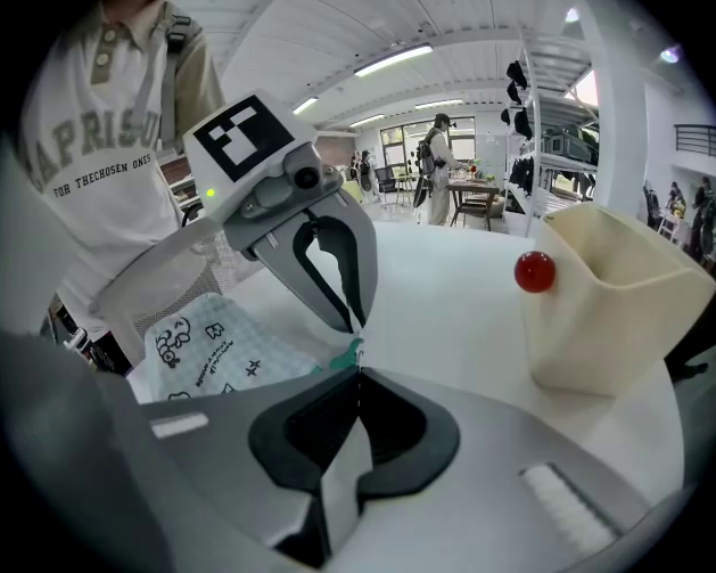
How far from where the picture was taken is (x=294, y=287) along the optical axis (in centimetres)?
12.1

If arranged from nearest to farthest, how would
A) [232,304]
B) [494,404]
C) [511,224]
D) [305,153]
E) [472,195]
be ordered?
[494,404] < [305,153] < [232,304] < [511,224] < [472,195]

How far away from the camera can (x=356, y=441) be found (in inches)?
3.30

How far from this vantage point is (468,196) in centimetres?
223.5

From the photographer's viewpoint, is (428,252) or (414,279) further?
(428,252)

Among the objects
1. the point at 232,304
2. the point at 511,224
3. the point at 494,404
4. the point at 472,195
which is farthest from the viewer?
the point at 472,195

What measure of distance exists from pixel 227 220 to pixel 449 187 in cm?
237.7

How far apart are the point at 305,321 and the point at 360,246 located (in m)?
0.097

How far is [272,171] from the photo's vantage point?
0.329ft

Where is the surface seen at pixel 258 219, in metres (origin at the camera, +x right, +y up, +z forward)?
(-0.073, 0.049, 0.111)

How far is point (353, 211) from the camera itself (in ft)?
0.425

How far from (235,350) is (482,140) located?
555.2cm

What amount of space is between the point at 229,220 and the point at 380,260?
0.191 m

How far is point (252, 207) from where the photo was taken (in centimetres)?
10.7

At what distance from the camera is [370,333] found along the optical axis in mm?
148

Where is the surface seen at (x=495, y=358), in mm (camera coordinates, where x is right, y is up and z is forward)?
(103, -55, 102)

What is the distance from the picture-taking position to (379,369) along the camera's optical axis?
0.118 meters

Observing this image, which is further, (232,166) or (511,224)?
(511,224)

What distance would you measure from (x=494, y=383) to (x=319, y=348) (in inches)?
5.40

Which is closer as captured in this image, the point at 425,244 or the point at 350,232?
the point at 350,232

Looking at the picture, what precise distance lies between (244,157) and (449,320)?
0.201 m

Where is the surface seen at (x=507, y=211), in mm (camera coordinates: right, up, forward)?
(2690, 1355, 2325)

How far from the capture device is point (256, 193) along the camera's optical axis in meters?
0.104
